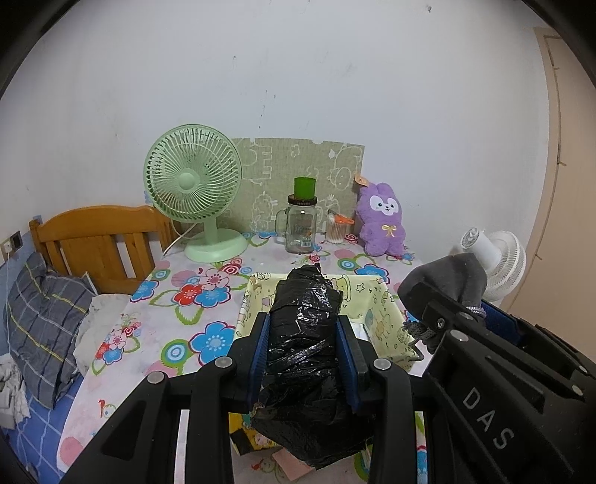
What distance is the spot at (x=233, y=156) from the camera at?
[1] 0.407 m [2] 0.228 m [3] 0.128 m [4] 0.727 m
[1] 0.407 m
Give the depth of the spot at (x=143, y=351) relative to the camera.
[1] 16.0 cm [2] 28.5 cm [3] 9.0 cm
[2] 28.5 cm
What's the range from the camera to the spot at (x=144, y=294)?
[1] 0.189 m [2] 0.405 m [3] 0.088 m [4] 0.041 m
[2] 0.405 m
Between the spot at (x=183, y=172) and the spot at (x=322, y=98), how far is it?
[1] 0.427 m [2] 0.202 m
[1] 0.427 m
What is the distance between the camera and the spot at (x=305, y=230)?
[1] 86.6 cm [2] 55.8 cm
[2] 55.8 cm
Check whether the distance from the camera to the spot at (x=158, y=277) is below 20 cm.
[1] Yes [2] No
[2] No
